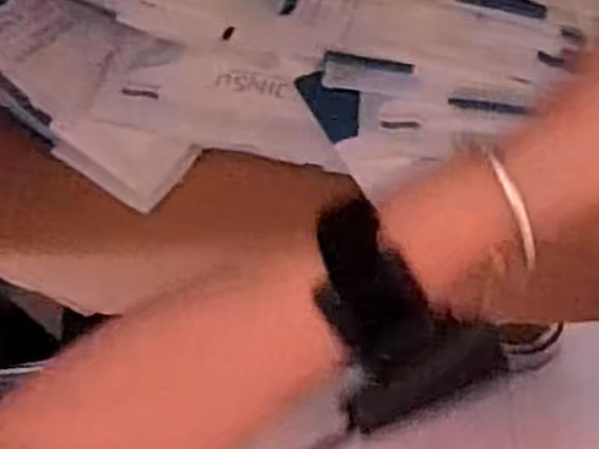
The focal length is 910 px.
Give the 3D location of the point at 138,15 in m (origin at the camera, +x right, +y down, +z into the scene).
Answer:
(-0.086, -0.115, 0.519)

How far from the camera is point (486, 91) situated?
48.1 centimetres

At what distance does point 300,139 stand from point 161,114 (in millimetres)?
82

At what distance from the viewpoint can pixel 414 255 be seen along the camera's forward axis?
33.5 cm

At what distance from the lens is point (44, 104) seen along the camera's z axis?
1.743ft

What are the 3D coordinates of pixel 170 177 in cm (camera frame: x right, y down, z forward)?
(-6.9, -2.6, 51.5)

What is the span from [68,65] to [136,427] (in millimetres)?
250

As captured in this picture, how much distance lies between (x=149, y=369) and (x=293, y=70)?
0.209 m

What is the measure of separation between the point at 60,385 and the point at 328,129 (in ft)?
0.679

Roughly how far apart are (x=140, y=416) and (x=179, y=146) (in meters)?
0.193

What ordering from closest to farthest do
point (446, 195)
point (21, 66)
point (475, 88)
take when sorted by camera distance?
point (446, 195)
point (475, 88)
point (21, 66)

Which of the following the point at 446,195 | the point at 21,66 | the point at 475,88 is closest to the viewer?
the point at 446,195

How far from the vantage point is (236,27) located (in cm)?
51.8

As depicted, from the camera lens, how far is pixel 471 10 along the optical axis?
0.483 metres

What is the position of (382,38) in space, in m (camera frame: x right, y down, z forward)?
(0.046, -0.103, 0.499)

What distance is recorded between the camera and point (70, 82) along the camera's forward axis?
0.533m

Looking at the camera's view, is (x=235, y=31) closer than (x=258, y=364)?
No

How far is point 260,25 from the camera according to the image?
518mm

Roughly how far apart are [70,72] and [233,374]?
230mm

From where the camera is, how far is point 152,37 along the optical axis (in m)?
0.544

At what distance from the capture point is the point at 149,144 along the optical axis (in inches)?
20.48

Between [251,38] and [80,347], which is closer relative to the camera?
[80,347]

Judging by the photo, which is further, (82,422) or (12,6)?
(12,6)
